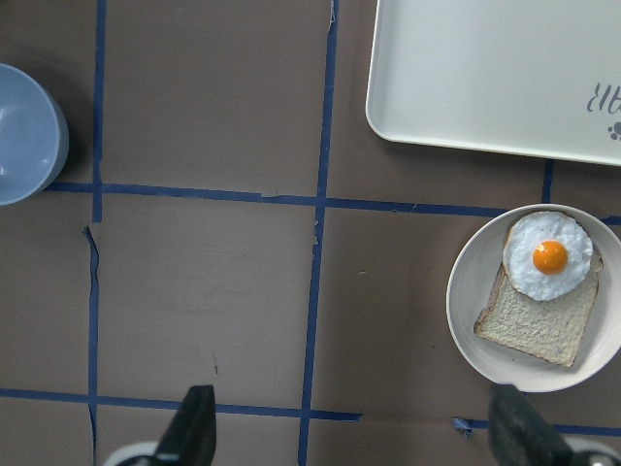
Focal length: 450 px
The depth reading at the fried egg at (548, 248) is four hundred fifty-one millimetres.
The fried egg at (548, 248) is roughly ninety millimetres across.
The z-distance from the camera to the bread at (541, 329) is four hundred seventy-two millimetres.
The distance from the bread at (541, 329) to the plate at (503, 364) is fifty-five millimetres.
